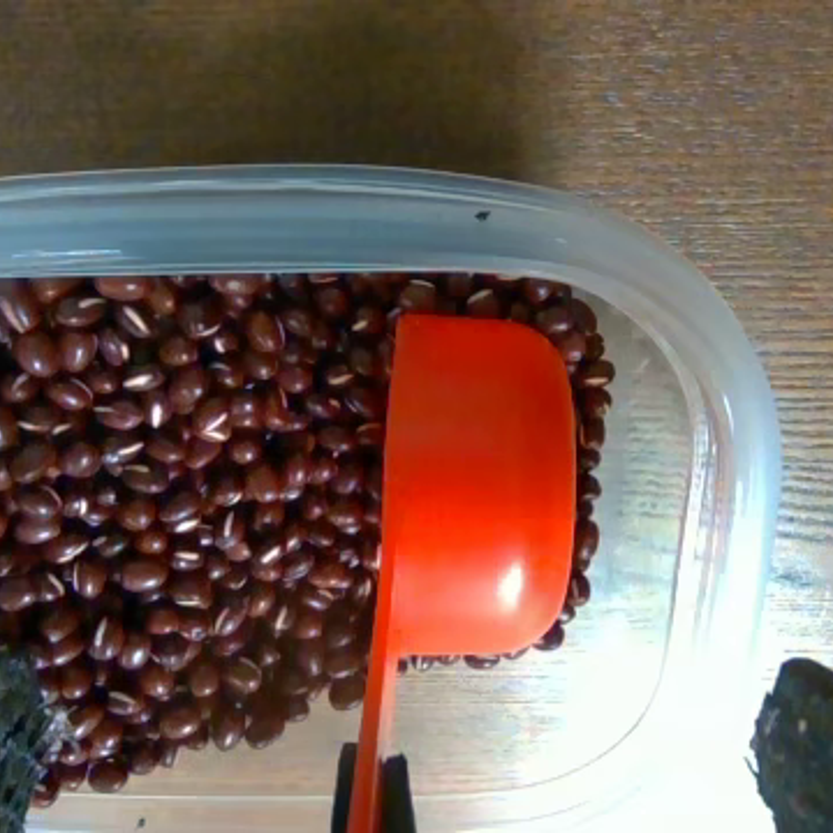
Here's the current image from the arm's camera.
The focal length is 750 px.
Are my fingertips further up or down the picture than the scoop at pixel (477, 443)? down
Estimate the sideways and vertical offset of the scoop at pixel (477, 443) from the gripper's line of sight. 9mm right, 22mm up
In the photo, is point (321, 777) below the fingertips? yes
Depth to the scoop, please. about 109mm
